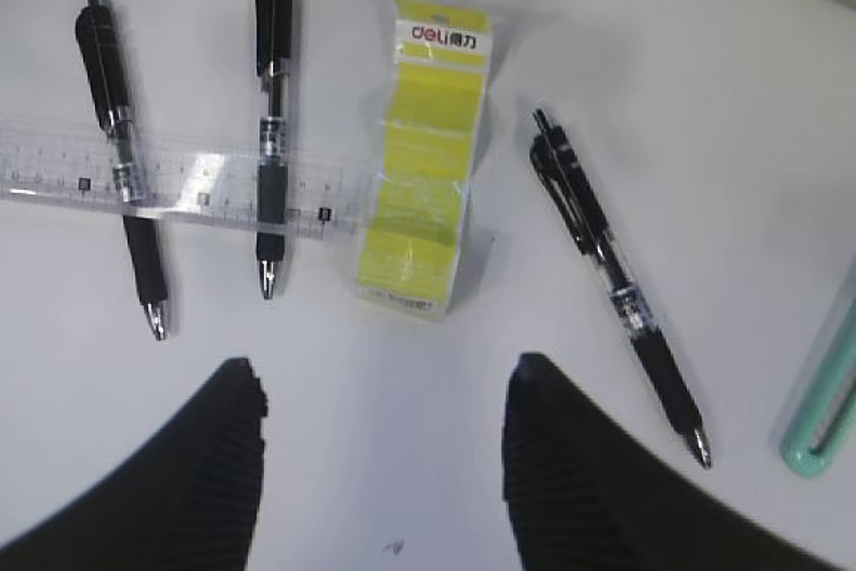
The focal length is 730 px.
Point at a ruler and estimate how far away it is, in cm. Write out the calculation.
Position in the image: (46, 163)
Edges: (157, 216), (166, 146)
Span in pixels = √((166 - 157)² + (216 - 146)²) = 71 px
Real span ≈ 2.9 cm
Distance from the camera = focal length × real span / span in pixels = 730 × 2.9 / 71 = 29.8 cm
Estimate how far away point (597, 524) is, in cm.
7.6
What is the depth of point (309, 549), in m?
0.30
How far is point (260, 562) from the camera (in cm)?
30.5
